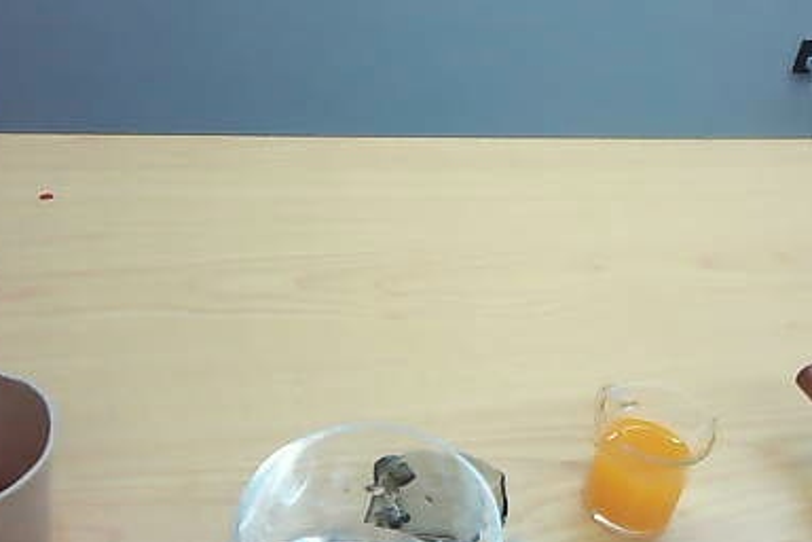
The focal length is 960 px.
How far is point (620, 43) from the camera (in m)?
2.103
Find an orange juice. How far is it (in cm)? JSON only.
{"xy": [633, 485], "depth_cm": 48.8}
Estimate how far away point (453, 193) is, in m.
0.748
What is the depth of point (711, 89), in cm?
228.3
